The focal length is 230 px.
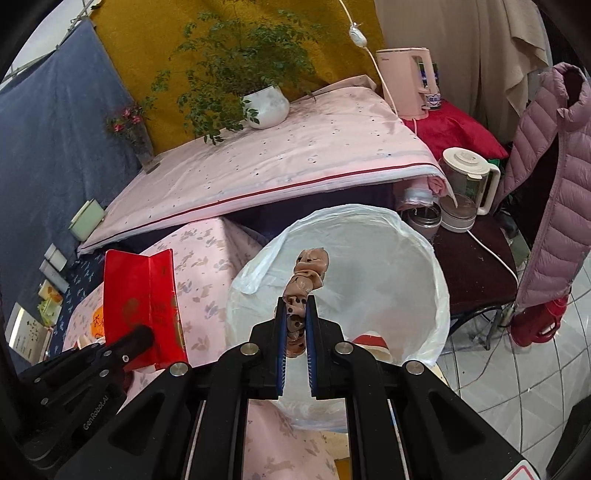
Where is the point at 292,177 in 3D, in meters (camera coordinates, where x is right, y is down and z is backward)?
(-0.008, -0.124, -0.390)

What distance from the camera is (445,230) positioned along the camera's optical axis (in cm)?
56.6

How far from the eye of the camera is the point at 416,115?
55.8 centimetres

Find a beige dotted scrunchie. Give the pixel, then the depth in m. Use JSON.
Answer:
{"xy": [308, 275], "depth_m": 0.130}

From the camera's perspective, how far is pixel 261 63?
1.610ft

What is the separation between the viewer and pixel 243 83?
64.2 cm

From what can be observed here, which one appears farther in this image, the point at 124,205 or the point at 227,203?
the point at 124,205

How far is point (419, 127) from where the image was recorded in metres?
0.55

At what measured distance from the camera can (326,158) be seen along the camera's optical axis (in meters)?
0.41

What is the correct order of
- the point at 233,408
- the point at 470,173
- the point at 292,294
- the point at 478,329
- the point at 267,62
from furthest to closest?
the point at 478,329 → the point at 267,62 → the point at 470,173 → the point at 292,294 → the point at 233,408

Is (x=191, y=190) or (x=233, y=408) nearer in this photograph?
(x=233, y=408)

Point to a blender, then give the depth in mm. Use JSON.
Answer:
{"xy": [465, 185], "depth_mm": 453}

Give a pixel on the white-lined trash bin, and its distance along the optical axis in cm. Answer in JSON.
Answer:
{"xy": [424, 259], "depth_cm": 23.0}

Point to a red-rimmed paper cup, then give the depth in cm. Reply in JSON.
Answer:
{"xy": [371, 342], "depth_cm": 35.9}

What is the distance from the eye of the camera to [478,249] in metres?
0.49

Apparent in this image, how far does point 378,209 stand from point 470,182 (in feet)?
1.27

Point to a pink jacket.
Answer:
(554,194)

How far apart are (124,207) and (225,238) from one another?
67.8 cm

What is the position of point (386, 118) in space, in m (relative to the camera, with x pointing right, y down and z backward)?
(0.226, -0.329, -0.480)

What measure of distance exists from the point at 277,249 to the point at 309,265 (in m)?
0.17

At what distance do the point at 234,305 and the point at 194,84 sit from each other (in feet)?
2.73

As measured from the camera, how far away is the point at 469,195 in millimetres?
474
